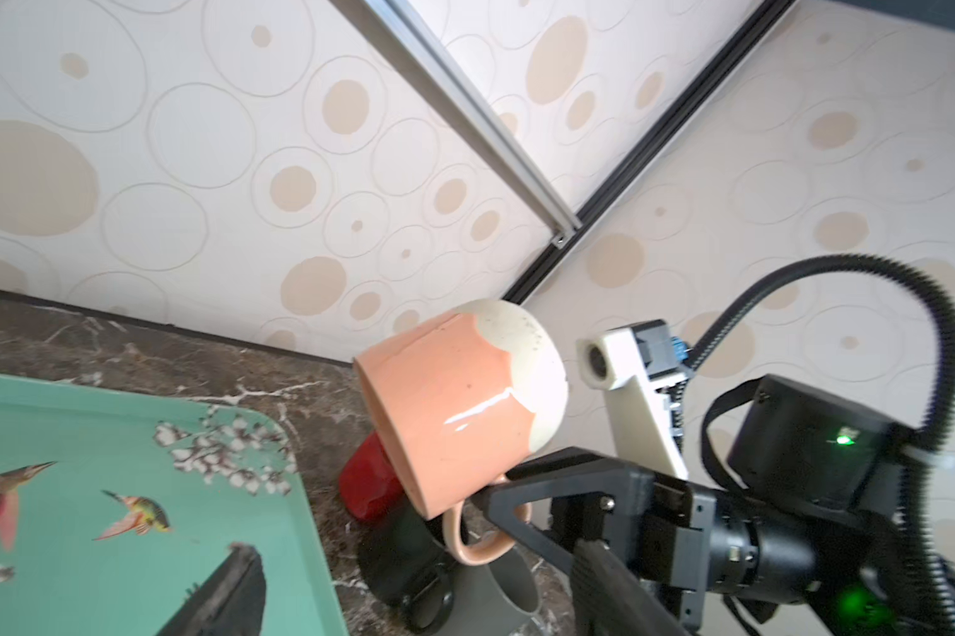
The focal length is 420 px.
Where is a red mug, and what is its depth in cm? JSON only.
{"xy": [369, 485], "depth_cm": 48.3}
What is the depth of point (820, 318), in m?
0.628
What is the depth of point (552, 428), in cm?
21.8
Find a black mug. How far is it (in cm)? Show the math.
Position in the image: (407, 563)
Opposite edges: (375, 524), (453, 601)
Size in pixels = sqrt((453 - 375)**2 + (601 - 524)**2) = 110 px
Physical size ~ 10.5 cm
Depth = focal length * physical size / size in pixels = 420 * 10.5 / 110 = 40.1 cm
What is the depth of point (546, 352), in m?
0.212
